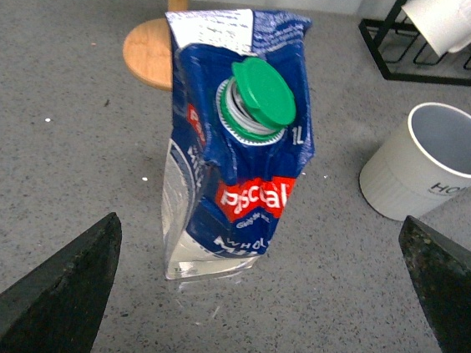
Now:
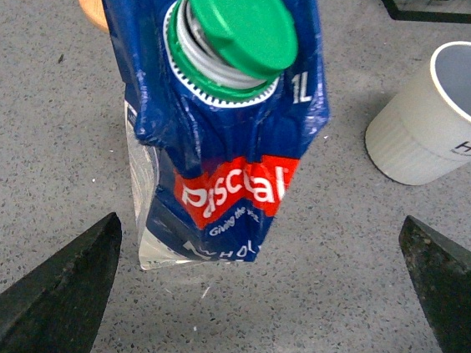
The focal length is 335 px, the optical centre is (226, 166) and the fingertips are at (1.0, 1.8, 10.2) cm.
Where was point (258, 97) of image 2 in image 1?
[271, 140]
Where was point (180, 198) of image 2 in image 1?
[220, 200]
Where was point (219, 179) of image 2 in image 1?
[244, 191]
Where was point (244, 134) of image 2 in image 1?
[261, 162]
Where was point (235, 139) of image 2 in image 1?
[256, 165]
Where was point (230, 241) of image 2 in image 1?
[249, 235]
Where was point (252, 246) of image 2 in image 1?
[263, 242]
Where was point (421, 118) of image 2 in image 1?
[402, 163]
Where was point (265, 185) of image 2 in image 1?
[274, 196]
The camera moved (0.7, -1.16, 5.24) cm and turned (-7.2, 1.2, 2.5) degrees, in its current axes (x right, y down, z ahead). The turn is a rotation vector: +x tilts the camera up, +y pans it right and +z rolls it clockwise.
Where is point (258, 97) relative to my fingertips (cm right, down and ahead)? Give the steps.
In image 1: (271, 140)
Lens distortion: small
Without the rotation = (271, 140) rotated by (7.2, -1.2, -2.5) degrees = (263, 95)
Disparity in x = 263 - 258 = 5 px, too small to triangulate
Depth by eye ~ 8.4 cm
Right of the camera = (x - centre x) * depth / focal length = (258 - 226) * 8.4 / 335 = 0.8 cm
Down from the camera = (y - centre y) * depth / focal length = (97 - 166) * 8.4 / 335 = -1.7 cm
Offset = (right, down, depth) - fingertips = (0.8, -1.7, 8.4) - (1.0, 1.8, 10.2) = (-0.2, -3.5, -1.8) cm
Between the fingers? no
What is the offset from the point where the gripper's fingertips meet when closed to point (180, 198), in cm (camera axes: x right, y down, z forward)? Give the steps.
In image 1: (220, 200)
Lens distortion: small
Without the rotation = (220, 200) rotated by (7.2, -1.2, -2.5) degrees = (214, 158)
Disparity in y = 158 - 198 = -40 px
Pixels from centre = 158 - 166 = -8 px
Depth = (focal length * move down - pixels from centre * move ahead) / disparity = (335 * (-1.16) - (-8) * 5.24) / (-40) = (-388.6 - (-41.92)) / (-40) = -346.68 / (-40) = 8.7 cm
Right of the camera = (x - centre x) * depth / focal length = (180 - 226) * 8.7 / 335 = -1.2 cm
Down from the camera = (y - centre y) * depth / focal length = (198 - 166) * 8.7 / 335 = 0.8 cm
Offset = (right, down, depth) - fingertips = (-1.2, 0.8, 8.7) - (1.0, 1.8, 10.2) = (-2.2, -1.0, -1.5) cm
Between the fingers? maybe
